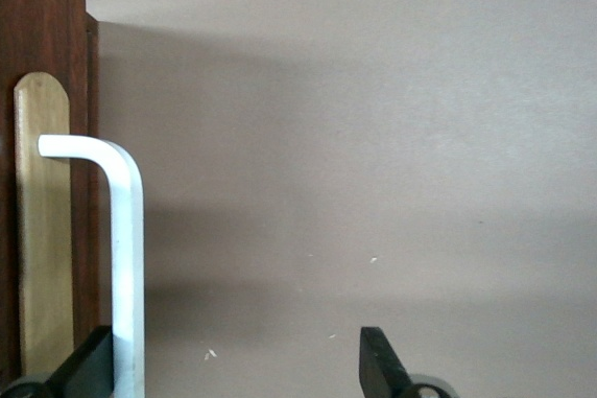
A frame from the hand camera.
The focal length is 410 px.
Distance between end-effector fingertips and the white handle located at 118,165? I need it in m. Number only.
0.087
